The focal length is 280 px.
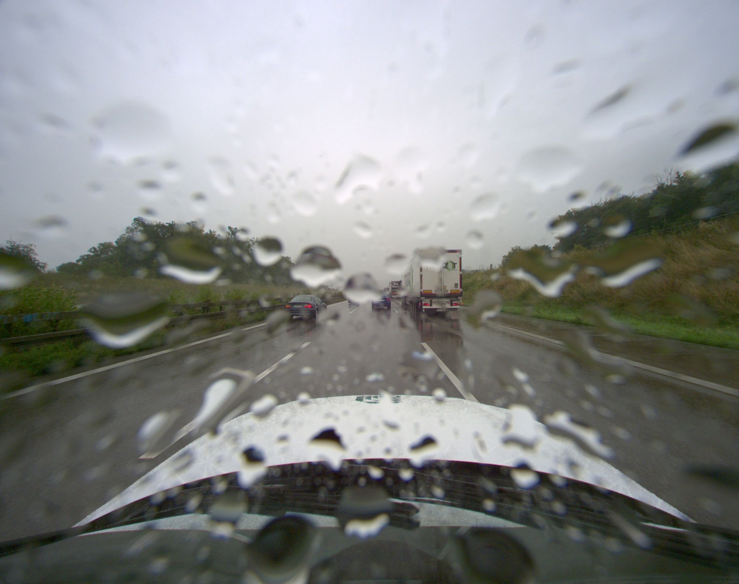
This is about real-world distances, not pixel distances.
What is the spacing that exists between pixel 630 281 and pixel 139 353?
2138cm

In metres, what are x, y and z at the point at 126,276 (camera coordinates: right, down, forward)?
(-39.49, -2.17, 43.94)

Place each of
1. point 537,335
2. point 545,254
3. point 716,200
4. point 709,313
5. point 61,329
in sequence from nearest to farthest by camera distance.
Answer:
point 61,329
point 537,335
point 709,313
point 545,254
point 716,200

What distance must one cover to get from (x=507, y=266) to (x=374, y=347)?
120 feet

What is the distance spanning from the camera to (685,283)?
37.3 feet

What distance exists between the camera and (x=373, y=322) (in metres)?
24.1

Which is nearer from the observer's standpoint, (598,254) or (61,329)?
(61,329)

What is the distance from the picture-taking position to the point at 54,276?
109 ft

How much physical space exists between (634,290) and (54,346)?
21549mm

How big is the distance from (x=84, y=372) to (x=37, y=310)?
160 centimetres

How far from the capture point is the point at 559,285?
2125 centimetres

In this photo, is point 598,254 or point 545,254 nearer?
point 598,254

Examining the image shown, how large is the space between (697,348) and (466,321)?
9.58 meters

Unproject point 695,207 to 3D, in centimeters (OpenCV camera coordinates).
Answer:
(8721, -2238, 7525)

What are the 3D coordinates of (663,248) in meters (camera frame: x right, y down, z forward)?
(16.66, -2.38, 15.98)

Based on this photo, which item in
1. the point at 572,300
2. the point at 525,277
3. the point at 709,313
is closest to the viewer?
the point at 709,313

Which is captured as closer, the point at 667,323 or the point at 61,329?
the point at 61,329

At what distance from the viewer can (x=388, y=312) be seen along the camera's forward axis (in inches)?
952

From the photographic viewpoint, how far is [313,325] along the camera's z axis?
50.5ft

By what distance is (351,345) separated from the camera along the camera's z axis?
811 cm

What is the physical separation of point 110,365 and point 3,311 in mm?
2028

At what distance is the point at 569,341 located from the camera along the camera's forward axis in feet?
26.2

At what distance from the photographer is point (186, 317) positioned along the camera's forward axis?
10025mm
